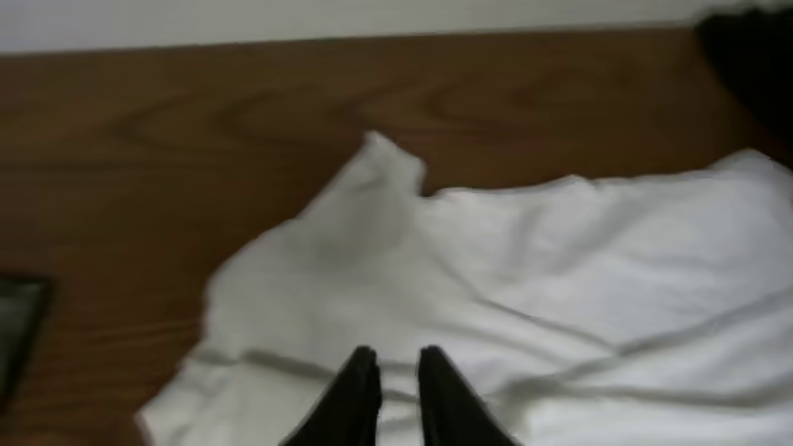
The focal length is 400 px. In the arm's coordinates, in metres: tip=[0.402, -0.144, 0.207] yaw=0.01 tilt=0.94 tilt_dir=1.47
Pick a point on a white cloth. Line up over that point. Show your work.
White cloth: pixel (596, 290)
Where the gripper would land: (350, 407)
Error right in the picture ~ 0.204 m
Error up in the picture ~ 0.094 m
Picture right, in the arm's axes = (cos(yaw), sin(yaw)) = (cos(0.01), sin(0.01)) = (1.000, 0.010)
Picture up, in the arm's axes = (-sin(yaw), cos(yaw)) = (-0.010, 1.000)
Move = error right * picture right + error up * picture up = 0.204 * (1.000, 0.010) + 0.094 * (-0.010, 1.000) = (0.203, 0.096) m
Goal = tip + move = (0.402, -0.144) + (0.203, 0.096) = (0.605, -0.048) m
Distance to move = sqrt(0.203**2 + 0.096**2) = 0.225 m
Lined up to begin with (within 0.02 m)? 0.225 >= 0.02, so no
